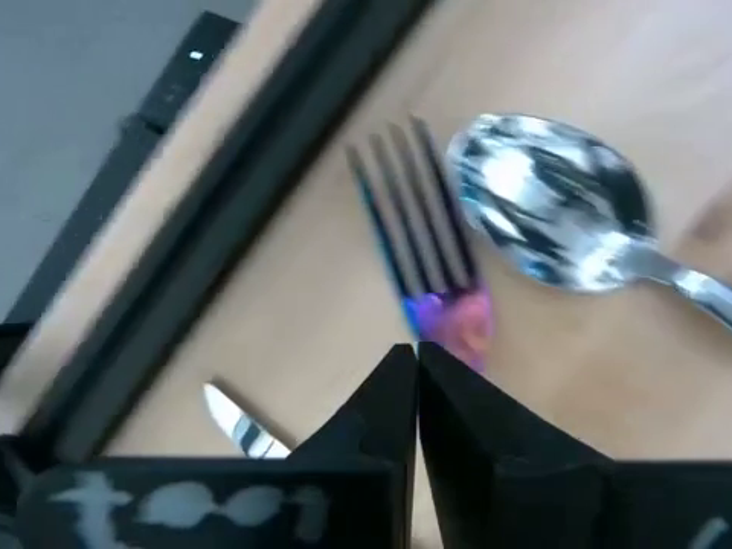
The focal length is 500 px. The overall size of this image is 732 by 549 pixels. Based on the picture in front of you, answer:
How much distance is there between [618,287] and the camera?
0.436 ft

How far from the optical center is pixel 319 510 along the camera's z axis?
36mm

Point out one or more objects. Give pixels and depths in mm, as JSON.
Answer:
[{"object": "teal-handled spoon", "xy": [549, 223], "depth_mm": 122}, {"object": "fork", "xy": [412, 217], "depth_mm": 144}, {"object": "knife", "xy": [241, 424], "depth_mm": 152}]

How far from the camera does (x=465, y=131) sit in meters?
0.14

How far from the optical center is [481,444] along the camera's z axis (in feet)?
0.21

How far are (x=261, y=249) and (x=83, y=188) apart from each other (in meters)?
1.23

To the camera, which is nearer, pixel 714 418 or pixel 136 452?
pixel 714 418

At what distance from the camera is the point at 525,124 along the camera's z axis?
0.12 metres

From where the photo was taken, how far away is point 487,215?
0.408ft

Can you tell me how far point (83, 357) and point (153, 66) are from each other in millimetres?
1190

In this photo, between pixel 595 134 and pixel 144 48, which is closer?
pixel 595 134

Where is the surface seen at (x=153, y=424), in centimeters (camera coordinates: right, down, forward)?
(-6.9, 4.9, 16.0)

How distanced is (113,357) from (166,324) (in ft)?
0.06

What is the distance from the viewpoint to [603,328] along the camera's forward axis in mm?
134

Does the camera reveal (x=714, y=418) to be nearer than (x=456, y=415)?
No

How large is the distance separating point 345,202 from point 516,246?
0.05m

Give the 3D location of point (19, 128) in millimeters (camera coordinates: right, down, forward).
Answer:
(-856, -360, 1225)

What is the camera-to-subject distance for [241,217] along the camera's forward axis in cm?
14.5
